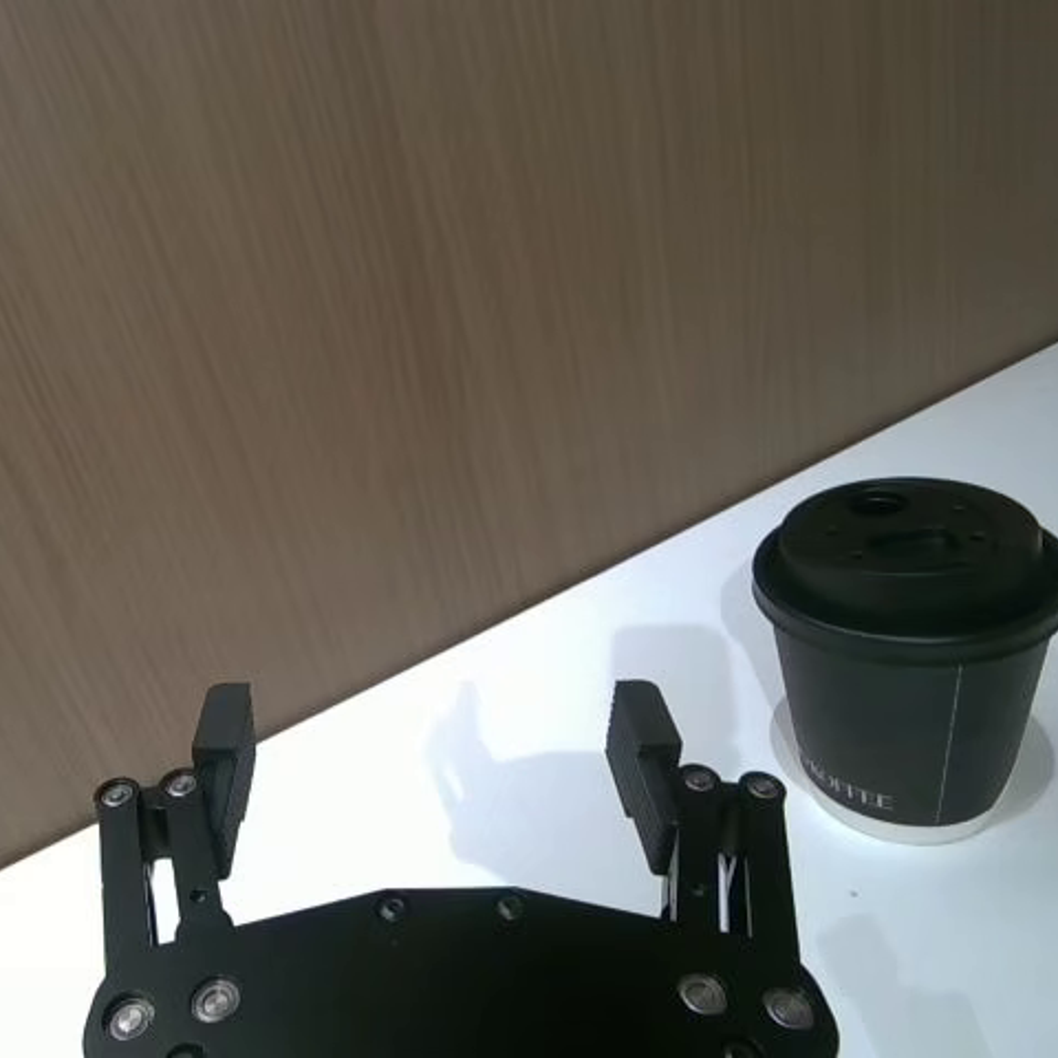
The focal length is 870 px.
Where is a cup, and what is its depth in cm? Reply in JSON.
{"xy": [915, 596], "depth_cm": 24.5}
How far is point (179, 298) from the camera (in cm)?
35.4
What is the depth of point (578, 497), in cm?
47.6
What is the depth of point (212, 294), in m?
0.359
